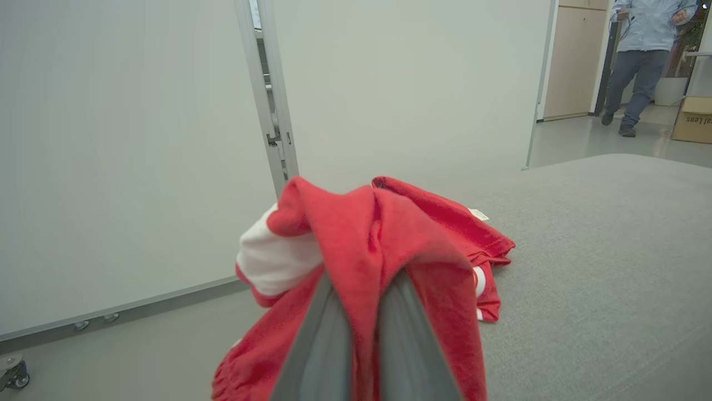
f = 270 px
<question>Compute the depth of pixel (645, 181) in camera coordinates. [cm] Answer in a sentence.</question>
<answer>The depth of pixel (645, 181) is 59.1 cm.</answer>
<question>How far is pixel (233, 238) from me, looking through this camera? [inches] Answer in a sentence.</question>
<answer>The camera sees pixel (233, 238) at a depth of 32.6 in.</answer>
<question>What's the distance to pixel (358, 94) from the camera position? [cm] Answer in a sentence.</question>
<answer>The depth of pixel (358, 94) is 80.5 cm.</answer>
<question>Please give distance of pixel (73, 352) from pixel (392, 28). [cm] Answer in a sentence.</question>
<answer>The real-world distance between pixel (73, 352) and pixel (392, 28) is approximately 128.8 cm.</answer>
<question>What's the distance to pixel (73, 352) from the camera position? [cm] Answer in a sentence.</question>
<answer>In this image, the depth of pixel (73, 352) is roughly 72.4 cm.</answer>
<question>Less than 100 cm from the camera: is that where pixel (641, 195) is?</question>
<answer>yep</answer>
